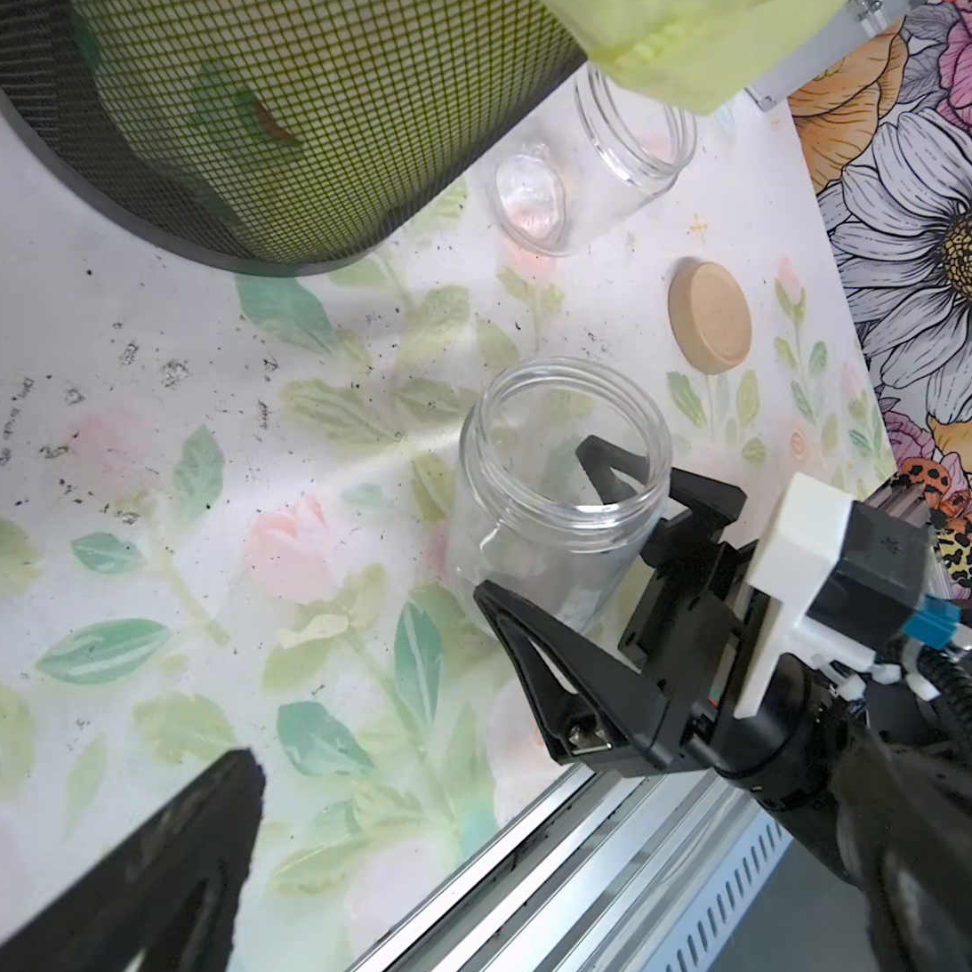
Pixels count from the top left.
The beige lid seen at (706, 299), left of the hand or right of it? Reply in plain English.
With the gripper as reference, the beige lid seen at (706, 299) sits to the right.
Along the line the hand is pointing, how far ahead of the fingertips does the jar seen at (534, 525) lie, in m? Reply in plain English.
In the gripper's forward direction, the gap from the tips to the jar seen at (534, 525) measures 0.129 m.
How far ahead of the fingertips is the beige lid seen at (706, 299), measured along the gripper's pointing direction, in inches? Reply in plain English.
The axial distance from the jaws to the beige lid seen at (706, 299) is 15.8 in.
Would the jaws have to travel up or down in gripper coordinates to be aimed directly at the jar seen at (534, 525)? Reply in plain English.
For pointing at the jar seen at (534, 525), the required vertical shift in the gripper's own frame is down.
